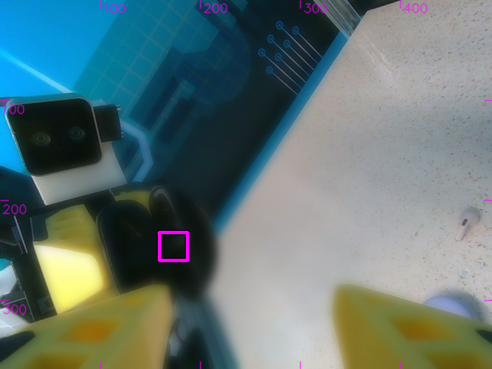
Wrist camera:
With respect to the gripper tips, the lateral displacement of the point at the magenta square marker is 3.3 centimeters to the left.
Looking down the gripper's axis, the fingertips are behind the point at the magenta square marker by 3.5 centimeters.
